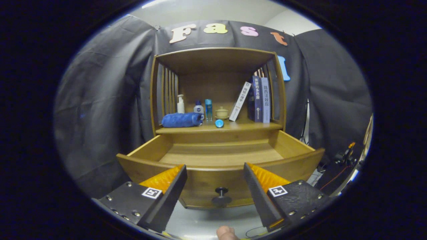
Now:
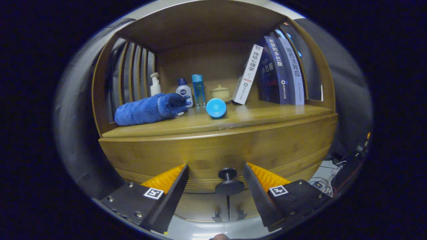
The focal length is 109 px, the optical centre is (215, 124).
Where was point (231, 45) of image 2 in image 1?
[232, 76]
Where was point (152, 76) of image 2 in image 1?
[179, 96]
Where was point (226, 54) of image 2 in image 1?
[228, 83]
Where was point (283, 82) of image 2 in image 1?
[257, 109]
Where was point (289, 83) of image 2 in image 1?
[262, 109]
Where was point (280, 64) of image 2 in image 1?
[258, 98]
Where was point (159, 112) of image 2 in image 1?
[192, 123]
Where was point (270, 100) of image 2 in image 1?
[251, 118]
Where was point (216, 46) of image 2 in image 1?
[222, 76]
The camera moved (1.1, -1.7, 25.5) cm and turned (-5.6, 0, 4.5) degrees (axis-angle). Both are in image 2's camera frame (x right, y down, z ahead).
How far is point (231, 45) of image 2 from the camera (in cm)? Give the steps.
Match in image 1: (232, 76)
Lens distortion: too large to triangulate
Depth by eye ≈ 39.0 cm
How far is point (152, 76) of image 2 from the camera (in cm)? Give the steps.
Match in image 1: (179, 96)
Lens distortion: too large to triangulate
Depth by eye ≈ 33.3 cm
